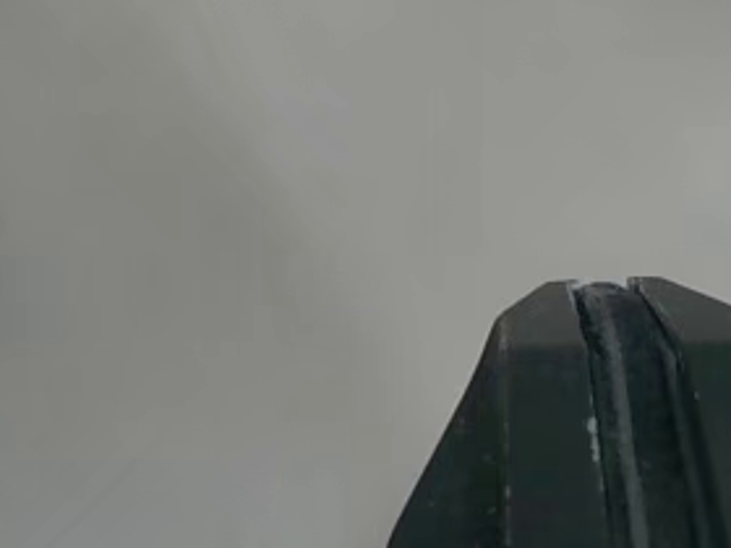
Depth estimate for pixel (x=583, y=484), please. (in centimeters) Answer: 6.3 centimeters
Depth estimate for pixel (x=680, y=296), please. (in centimeters) Answer: 8.2 centimeters
Depth estimate for pixel (x=625, y=110), please. (in centimeters) Answer: 14.8 centimeters
Depth estimate for pixel (x=244, y=544), please. (in centimeters) Answer: 15.7 centimeters
